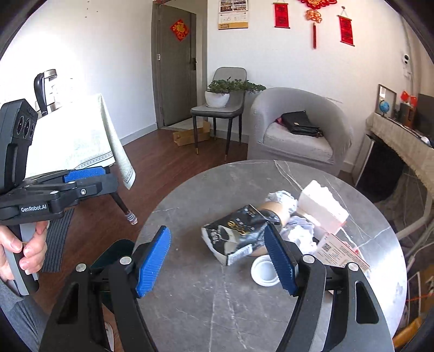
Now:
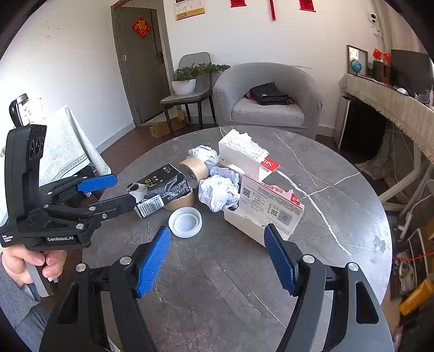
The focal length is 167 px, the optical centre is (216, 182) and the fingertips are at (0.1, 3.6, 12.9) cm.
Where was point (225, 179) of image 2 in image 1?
[305, 230]
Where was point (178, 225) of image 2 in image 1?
[259, 274]
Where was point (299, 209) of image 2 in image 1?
[366, 266]
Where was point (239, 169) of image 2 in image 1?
[315, 221]
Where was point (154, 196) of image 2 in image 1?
[245, 246]
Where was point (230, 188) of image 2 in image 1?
[312, 241]
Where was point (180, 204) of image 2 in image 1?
[261, 252]
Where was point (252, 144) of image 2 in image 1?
[334, 202]
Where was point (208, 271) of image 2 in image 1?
[289, 316]
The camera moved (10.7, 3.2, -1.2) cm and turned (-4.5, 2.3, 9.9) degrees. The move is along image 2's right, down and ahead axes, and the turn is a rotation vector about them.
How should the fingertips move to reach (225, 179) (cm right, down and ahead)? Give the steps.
Same point in image 1: (305, 230)
Lens distortion: too large to triangulate
Depth ≈ 20.8 cm
Right of the camera = (x − centre x) × depth / focal length = (225 − 216) × 20.8 / 167 = 1.1 cm
Down from the camera = (y − centre y) × depth / focal length = (179 − 182) × 20.8 / 167 = -0.4 cm
Offset = (right, down, depth) − fingertips = (1.1, -0.4, 20.8) − (0.1, 3.6, 12.9) = (1.0, -4.0, 7.9) cm
Between the fingers? no
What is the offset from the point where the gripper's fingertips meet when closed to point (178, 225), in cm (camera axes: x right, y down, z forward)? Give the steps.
Same point in image 1: (259, 274)
Lens distortion: too large to triangulate
Depth ≈ 19.5 cm
Right of the camera ≈ -4.7 cm
Down from the camera ≈ 5.3 cm
Offset = (right, down, depth) − fingertips = (-4.7, 5.3, 19.5) − (0.1, 3.6, 12.9) = (-4.8, 1.7, 6.6) cm
Between the fingers? no
